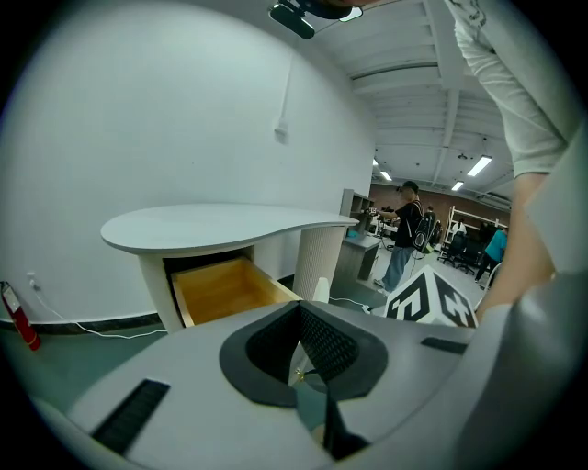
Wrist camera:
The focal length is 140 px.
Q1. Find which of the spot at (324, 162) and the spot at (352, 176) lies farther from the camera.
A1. spot at (352, 176)

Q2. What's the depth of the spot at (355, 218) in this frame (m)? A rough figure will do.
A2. 1.8

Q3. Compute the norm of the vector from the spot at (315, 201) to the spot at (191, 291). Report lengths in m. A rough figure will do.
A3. 1.2

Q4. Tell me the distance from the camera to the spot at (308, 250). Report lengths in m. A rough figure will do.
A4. 0.9

